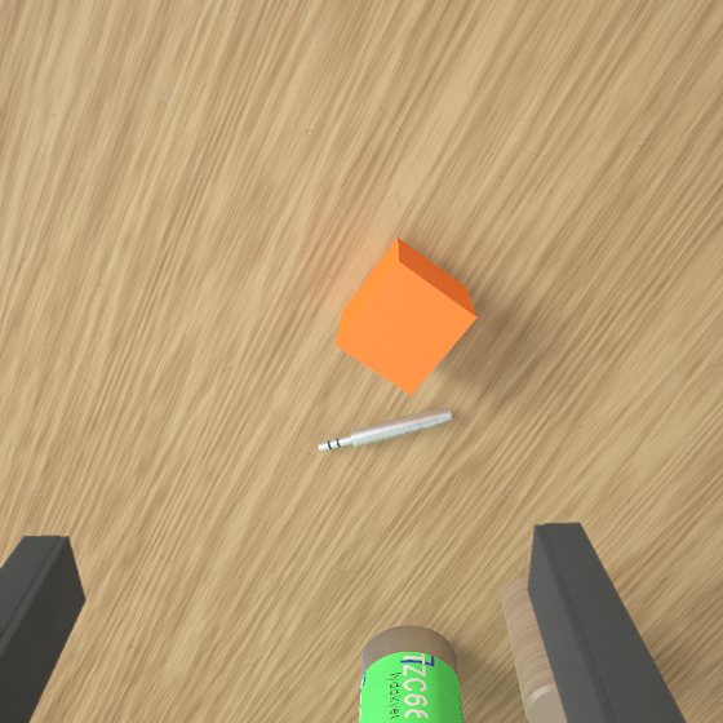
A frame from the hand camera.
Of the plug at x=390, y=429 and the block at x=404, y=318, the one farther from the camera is the plug.
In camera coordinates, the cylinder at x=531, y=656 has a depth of 26 cm.
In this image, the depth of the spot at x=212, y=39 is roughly 21 cm.
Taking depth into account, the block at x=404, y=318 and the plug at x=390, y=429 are 6 cm apart.
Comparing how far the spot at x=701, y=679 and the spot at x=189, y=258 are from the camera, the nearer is the spot at x=189, y=258.
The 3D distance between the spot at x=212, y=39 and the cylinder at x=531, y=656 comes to 24 cm.
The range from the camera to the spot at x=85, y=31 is 21 cm.
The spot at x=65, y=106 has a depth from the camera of 22 cm.
